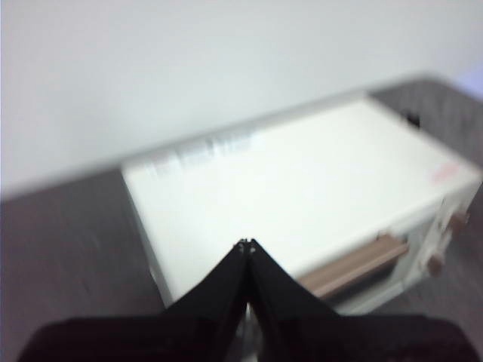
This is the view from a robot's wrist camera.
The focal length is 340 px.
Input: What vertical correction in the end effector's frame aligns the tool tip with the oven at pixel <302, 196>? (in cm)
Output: down: 6.9
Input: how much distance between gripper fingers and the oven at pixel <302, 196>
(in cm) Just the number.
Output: 24.1
